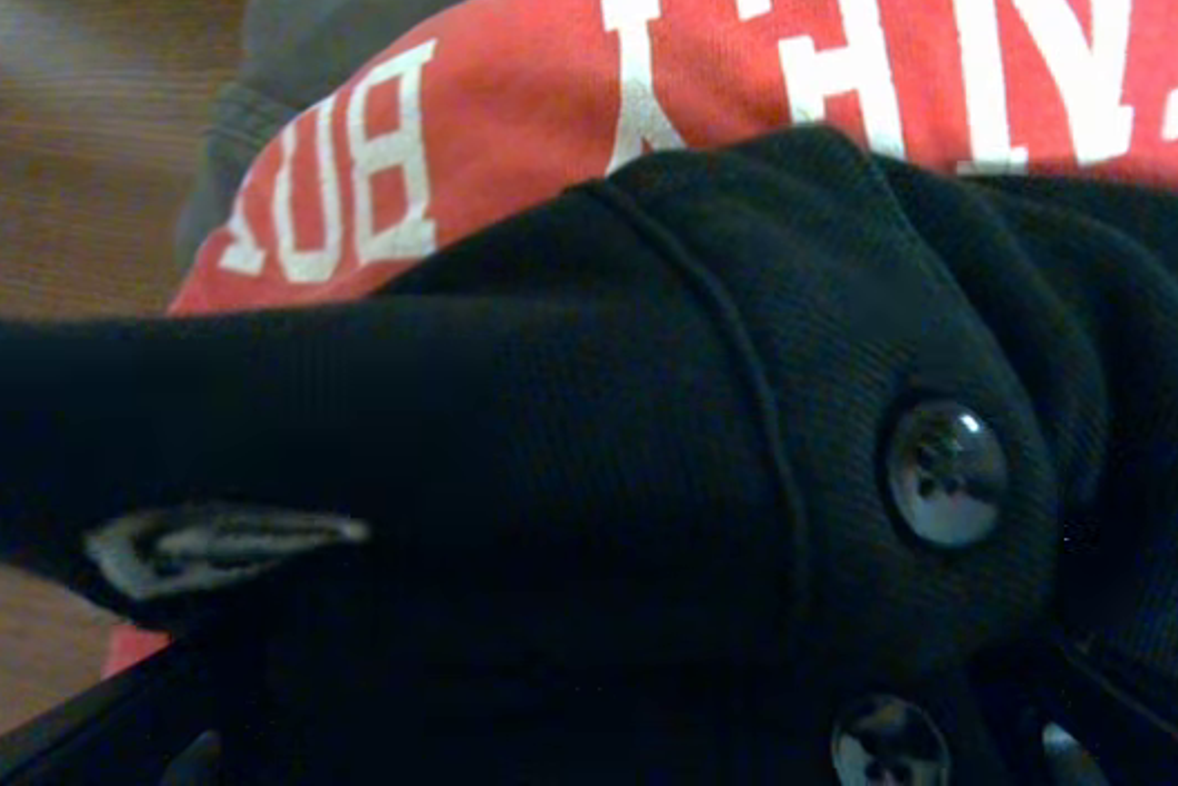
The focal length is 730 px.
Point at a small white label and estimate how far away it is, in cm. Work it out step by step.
Pixel: (226, 548)
Edge pixels: (95, 564), (359, 520)
Span in the image = √((359 − 95)² + (564 − 520)²) = 268 px
Actual span ≈ 2.5 cm
Distance from the camera = focal length × actual span ÷ span in the image = 730 × 2.5 ÷ 268 = 6.8 cm
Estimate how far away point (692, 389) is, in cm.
7.1
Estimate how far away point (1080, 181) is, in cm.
10.3
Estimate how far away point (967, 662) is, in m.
0.075
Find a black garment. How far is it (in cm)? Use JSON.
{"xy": [590, 429], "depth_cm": 7.0}
